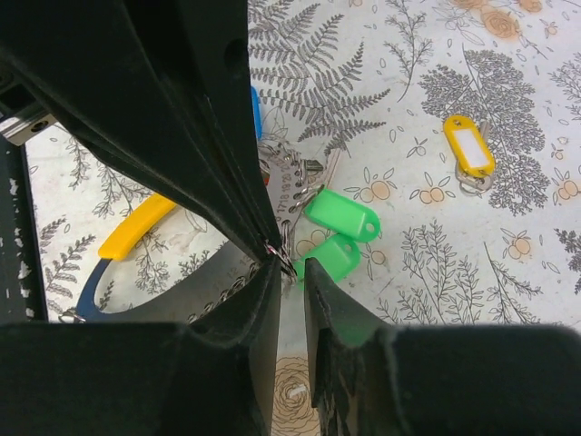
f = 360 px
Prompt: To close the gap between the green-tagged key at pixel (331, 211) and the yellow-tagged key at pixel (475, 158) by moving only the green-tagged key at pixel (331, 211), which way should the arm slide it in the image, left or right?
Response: right

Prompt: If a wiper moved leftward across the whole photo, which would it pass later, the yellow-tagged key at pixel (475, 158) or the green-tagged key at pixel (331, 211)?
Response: the green-tagged key

